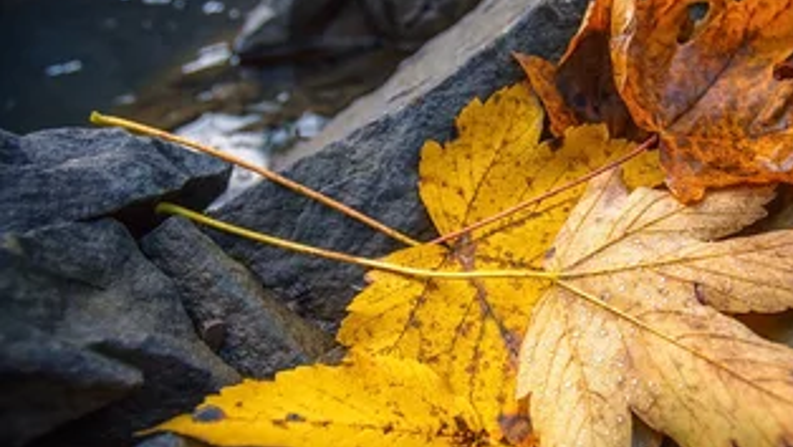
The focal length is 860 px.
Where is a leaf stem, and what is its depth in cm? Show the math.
Location: (349, 258)
Opposite edges: (157, 208), (551, 279)
Size in pixels = sqrt((551 - 157)^2 + (279 - 208)^2) = 400 px
Actual size: about 11.1 cm
Depth = focal length * actual size / size in pixels = 860 * 11.1 / 400 = 23.9 cm
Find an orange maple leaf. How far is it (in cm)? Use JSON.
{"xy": [731, 69], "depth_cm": 24.9}
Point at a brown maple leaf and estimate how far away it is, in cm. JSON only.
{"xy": [678, 332], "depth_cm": 19.4}
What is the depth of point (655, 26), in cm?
25.2
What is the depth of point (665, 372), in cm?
19.0
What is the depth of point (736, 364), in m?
0.184
